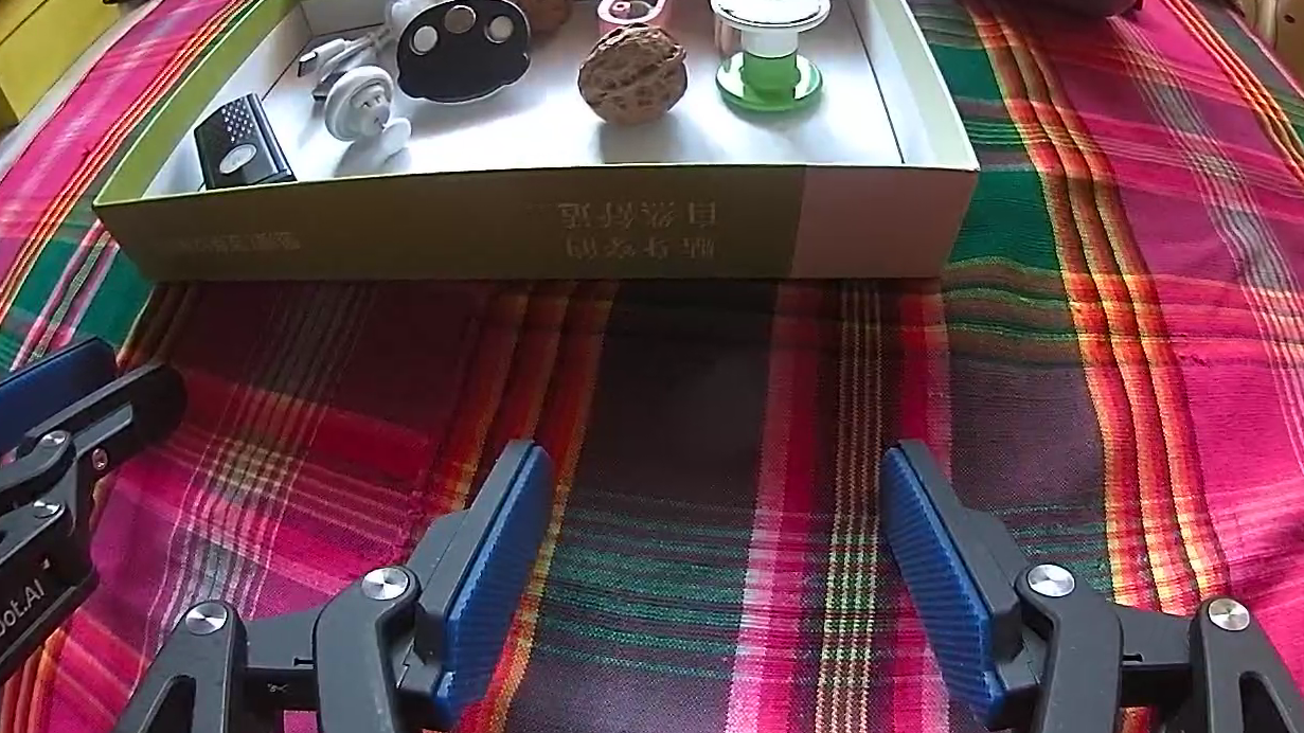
**How wide should I open the fingers to get around the walnut seen at [636, 68] (m)? Number only.**
0.030

**Estimate the true distance between the box seen at [512, 183] and the walnut seen at [636, 68]. (Unit: m) Number only.**
0.062

**Looking at this photo, what's the depth of the box seen at [512, 183] (m)? Number only.**
0.128

**The walnut seen at [636, 68] — depth (m)? Number only.**
0.171

